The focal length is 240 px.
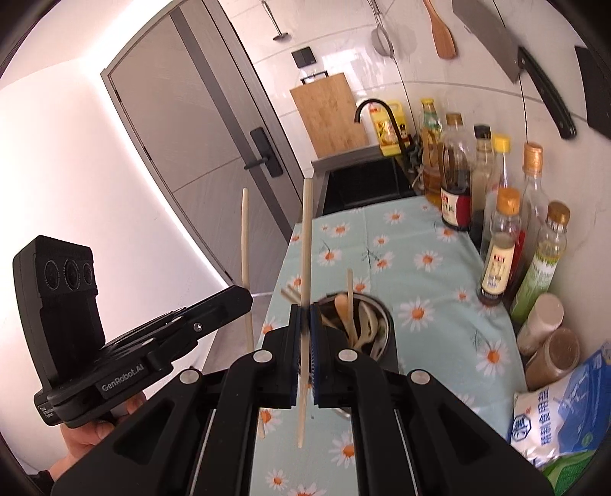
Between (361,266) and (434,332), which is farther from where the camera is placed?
(361,266)

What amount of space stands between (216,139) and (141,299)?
102.8cm

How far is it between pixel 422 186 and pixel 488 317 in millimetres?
477

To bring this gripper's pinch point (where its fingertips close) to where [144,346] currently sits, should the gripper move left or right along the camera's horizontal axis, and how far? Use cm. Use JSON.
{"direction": "left", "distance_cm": 7.4}

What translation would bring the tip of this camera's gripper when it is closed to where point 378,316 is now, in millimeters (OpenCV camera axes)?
(74, 27, 90)

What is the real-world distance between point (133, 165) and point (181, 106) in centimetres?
52.9

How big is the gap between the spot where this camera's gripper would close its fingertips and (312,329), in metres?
0.030

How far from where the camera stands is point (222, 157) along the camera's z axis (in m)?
1.160

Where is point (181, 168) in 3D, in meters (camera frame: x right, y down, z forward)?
(-0.735, -0.512, 1.223)

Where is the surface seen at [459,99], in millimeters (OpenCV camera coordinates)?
(361, -355, 363)

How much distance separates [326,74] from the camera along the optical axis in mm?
793

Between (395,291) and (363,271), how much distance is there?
0.092 meters

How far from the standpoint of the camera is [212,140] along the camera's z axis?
109.9 centimetres

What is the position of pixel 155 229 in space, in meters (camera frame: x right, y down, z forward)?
(-0.970, -0.153, 1.320)

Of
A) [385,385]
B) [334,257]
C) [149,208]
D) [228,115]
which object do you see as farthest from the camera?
[149,208]

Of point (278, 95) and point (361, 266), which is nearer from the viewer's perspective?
point (361, 266)

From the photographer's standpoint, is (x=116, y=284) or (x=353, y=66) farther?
(x=116, y=284)

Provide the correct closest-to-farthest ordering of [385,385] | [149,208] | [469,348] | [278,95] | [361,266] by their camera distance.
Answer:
[385,385] < [469,348] < [361,266] < [278,95] < [149,208]

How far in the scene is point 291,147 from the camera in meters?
1.068

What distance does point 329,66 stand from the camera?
0.763 m

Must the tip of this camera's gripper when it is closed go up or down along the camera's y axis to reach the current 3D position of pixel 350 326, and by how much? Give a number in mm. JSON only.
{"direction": "down", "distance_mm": 44}

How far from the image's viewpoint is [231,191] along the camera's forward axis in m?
1.297

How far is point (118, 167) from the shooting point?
1046 mm

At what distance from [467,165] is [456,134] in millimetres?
64

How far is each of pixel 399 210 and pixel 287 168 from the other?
0.723m

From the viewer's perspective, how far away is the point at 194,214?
1437 mm

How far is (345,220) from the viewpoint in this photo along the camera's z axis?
659 millimetres
